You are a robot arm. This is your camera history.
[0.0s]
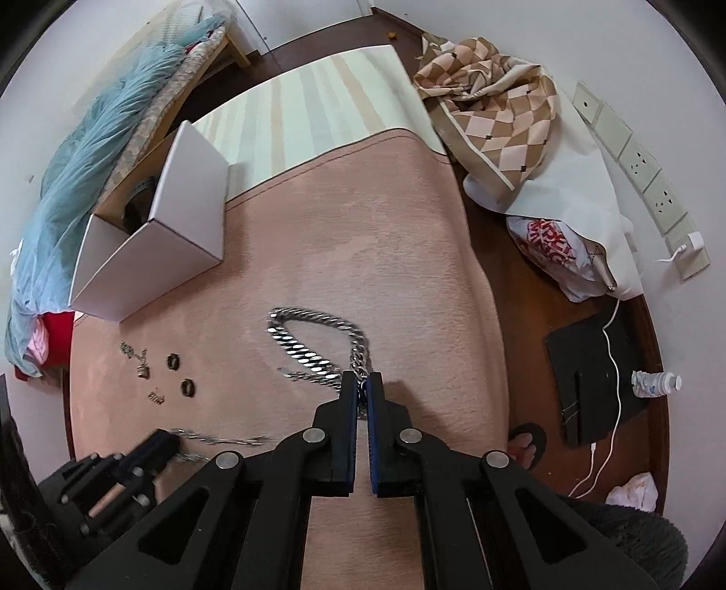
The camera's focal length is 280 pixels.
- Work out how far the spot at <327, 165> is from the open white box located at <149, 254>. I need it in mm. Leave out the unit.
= 144
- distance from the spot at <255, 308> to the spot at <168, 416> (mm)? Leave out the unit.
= 120
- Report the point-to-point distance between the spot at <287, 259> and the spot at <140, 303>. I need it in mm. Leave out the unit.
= 166
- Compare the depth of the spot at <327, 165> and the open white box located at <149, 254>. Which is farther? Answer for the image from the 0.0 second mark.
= spot at <327, 165>
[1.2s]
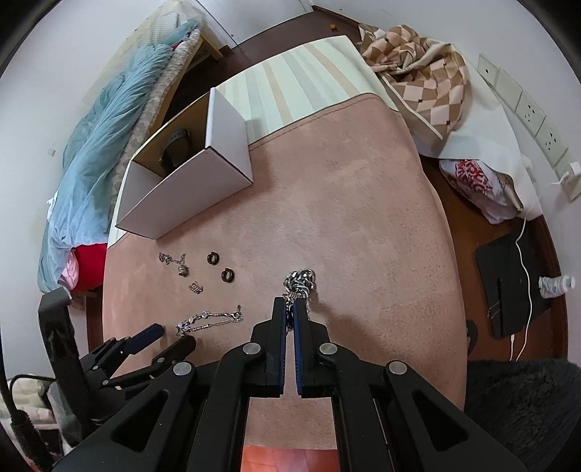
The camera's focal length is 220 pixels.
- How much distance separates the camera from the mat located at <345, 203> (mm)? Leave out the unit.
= 178
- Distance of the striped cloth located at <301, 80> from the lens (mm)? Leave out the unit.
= 247
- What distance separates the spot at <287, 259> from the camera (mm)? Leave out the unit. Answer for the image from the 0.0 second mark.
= 173
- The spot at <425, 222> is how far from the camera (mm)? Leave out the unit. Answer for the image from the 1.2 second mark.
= 146
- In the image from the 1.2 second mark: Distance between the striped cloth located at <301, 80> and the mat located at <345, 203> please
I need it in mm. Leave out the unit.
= 209
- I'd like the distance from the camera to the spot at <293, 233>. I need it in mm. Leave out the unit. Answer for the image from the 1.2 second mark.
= 191
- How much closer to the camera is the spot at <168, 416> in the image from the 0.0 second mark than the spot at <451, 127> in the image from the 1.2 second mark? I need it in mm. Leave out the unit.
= 225
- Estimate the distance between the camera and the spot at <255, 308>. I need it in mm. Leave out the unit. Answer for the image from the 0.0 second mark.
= 171
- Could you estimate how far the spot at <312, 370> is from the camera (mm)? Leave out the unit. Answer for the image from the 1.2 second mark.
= 67
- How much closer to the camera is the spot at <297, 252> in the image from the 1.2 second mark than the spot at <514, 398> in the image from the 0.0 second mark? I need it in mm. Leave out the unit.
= 300
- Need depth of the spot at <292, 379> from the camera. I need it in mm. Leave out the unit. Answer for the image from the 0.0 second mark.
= 151
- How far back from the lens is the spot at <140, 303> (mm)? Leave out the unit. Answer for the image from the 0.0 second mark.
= 203
